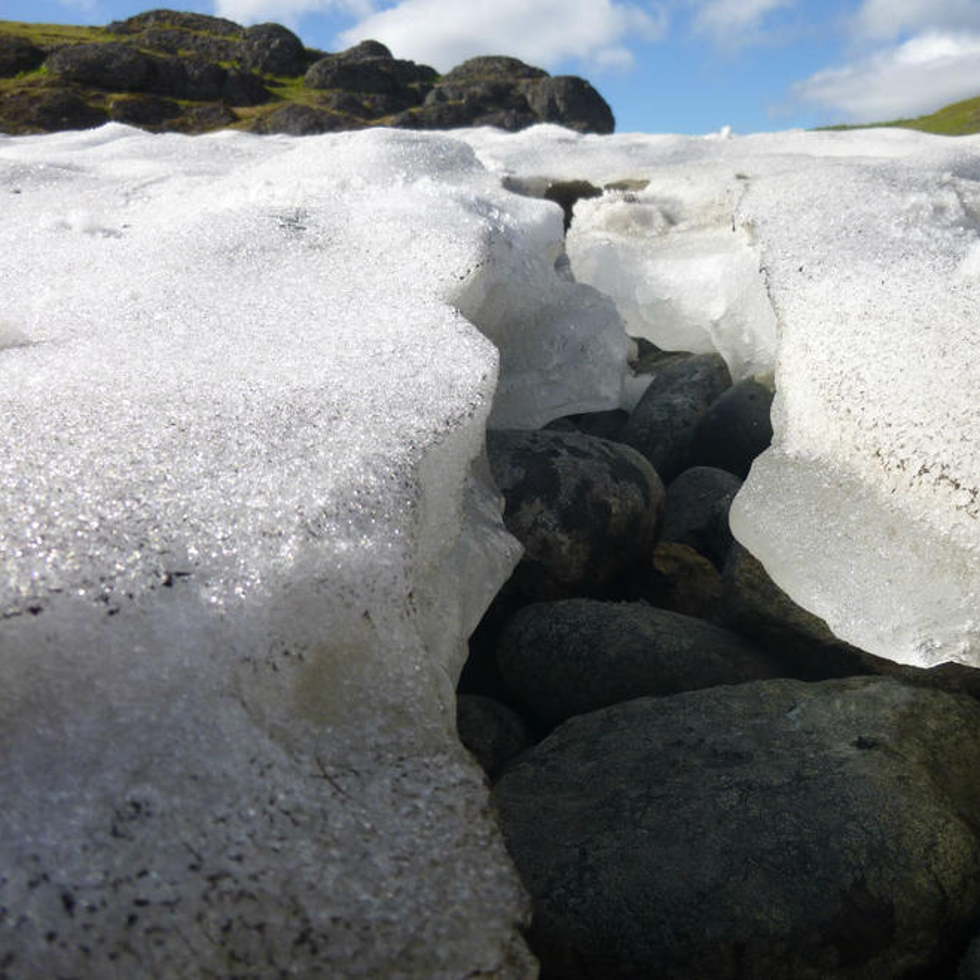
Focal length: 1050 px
Operator: What is the distance between the camera and the rock seen at column 613, row 656?
Robot: about 103.7 cm
Operator: Let me know the length of the rock seen at column 613, row 656.
Robot: about 27.0 cm
